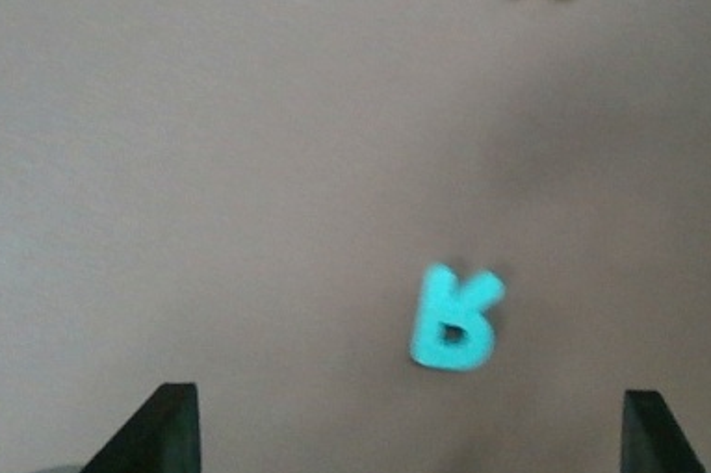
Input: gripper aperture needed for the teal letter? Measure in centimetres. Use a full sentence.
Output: The true width of the teal letter is 2.5 cm.
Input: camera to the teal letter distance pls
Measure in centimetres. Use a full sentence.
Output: In this image, the depth of the teal letter is roughly 24.0 cm.
